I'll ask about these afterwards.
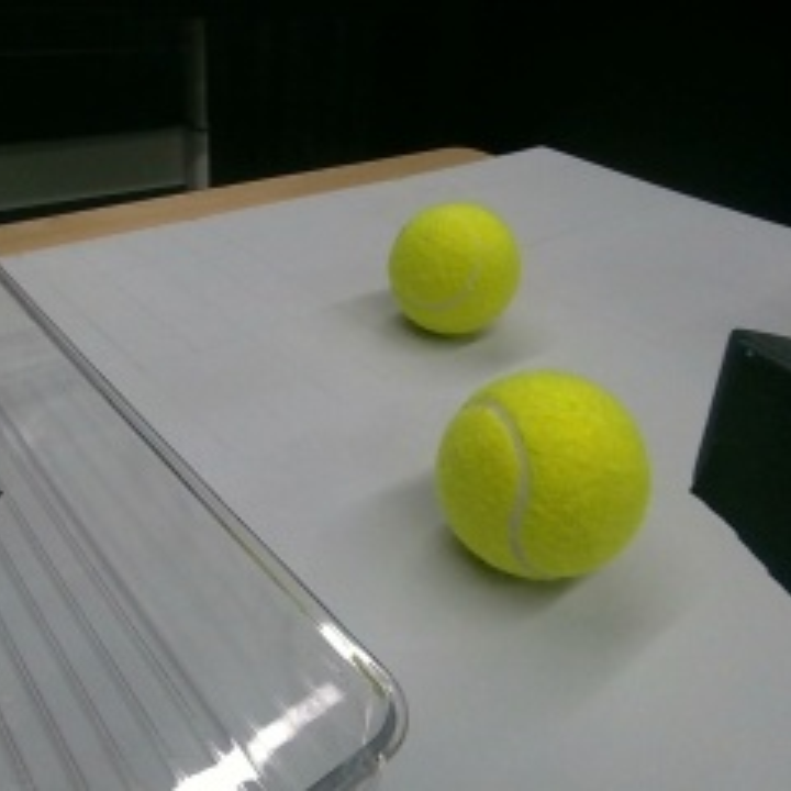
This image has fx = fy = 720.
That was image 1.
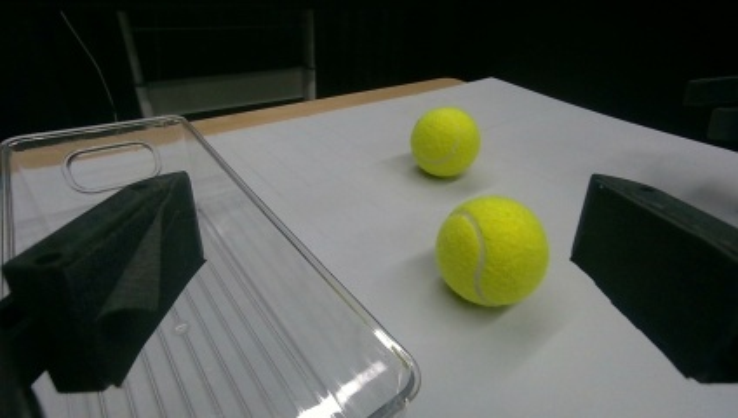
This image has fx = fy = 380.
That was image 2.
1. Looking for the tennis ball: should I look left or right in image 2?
right
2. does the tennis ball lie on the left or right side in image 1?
right
